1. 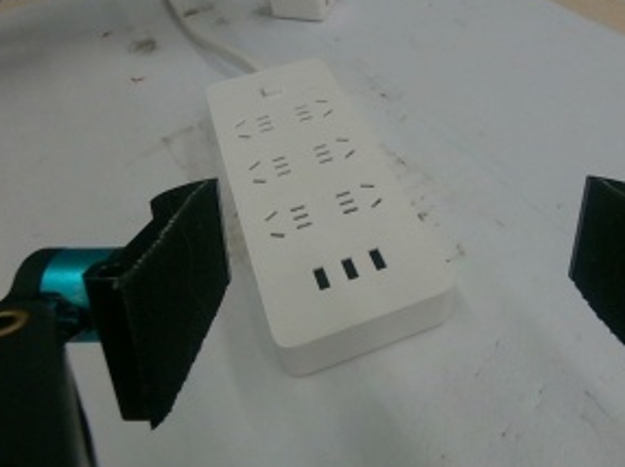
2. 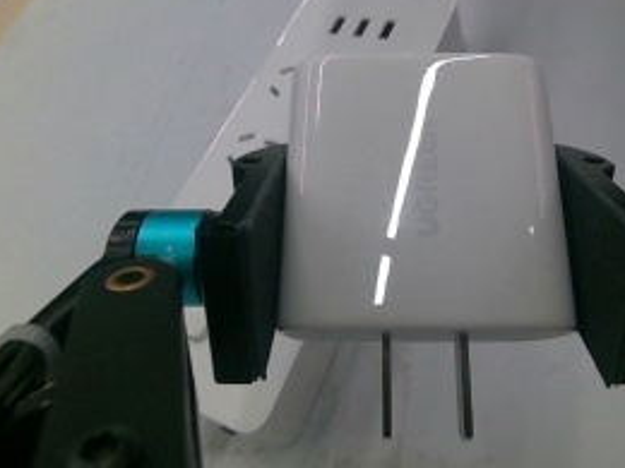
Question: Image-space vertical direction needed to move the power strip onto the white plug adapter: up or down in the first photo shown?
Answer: up

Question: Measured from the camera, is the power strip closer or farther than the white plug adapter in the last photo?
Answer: farther

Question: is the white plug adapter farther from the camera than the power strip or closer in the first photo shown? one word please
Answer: farther

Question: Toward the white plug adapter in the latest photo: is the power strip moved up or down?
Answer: down

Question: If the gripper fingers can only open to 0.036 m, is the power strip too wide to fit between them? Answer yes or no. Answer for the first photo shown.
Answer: Yes

